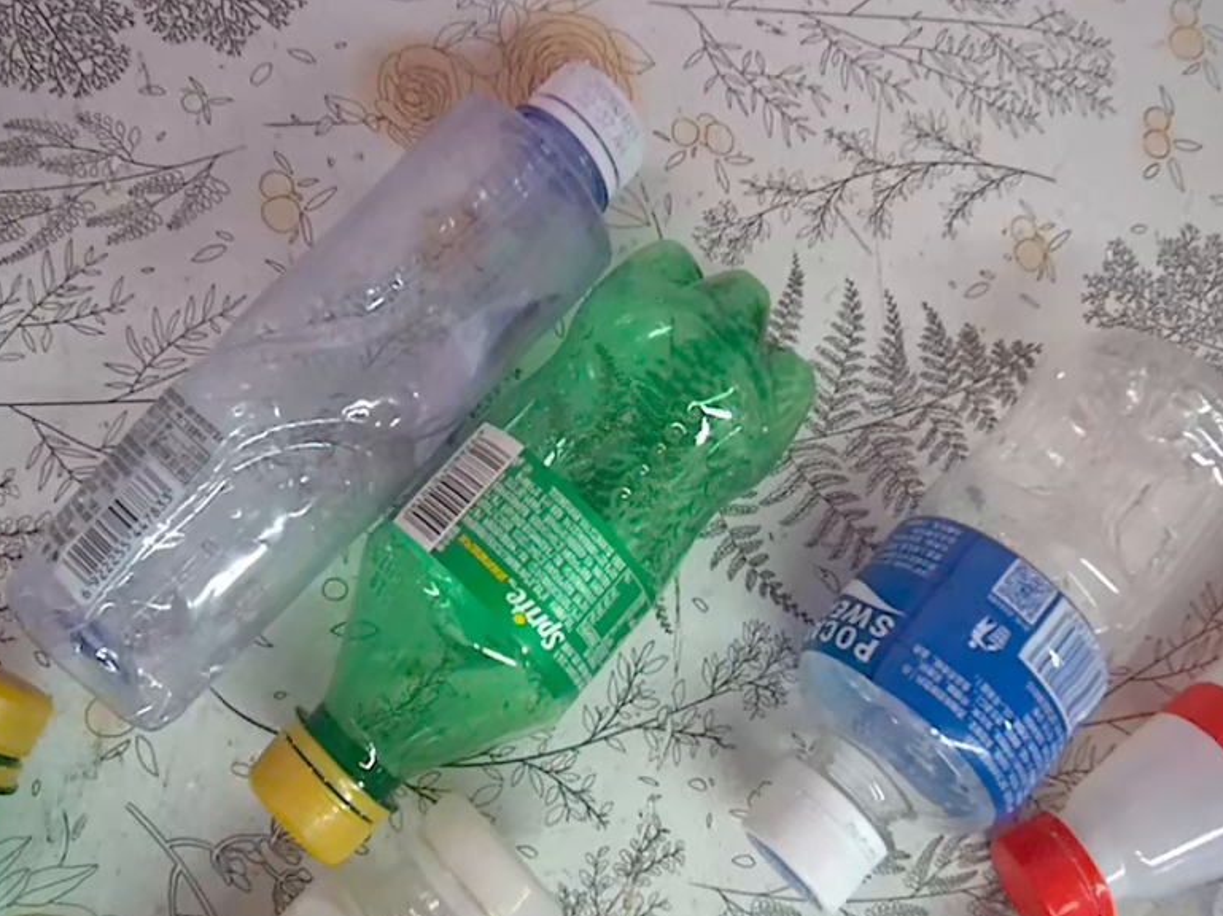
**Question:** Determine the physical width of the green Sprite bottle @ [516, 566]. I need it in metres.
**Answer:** ~0.056 m

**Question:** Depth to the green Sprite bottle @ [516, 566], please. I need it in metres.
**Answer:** ~0.235 m

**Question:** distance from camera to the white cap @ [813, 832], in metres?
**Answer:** ~0.259 m

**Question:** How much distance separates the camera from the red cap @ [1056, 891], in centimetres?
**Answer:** ~28.9 cm

